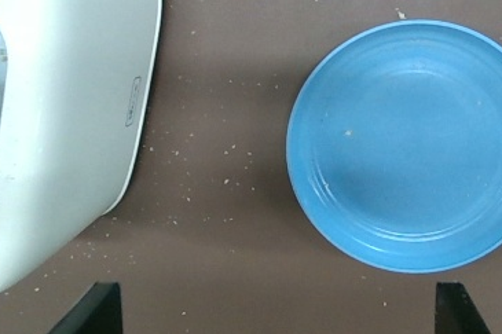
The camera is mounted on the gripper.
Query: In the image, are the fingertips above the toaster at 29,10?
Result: no
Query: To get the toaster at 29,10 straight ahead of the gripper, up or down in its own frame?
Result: up
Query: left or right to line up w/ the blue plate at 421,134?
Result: right
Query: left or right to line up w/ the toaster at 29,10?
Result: left
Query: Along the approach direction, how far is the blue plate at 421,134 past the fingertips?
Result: 10.2 in
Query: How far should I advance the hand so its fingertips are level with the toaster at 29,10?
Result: 4.3 in
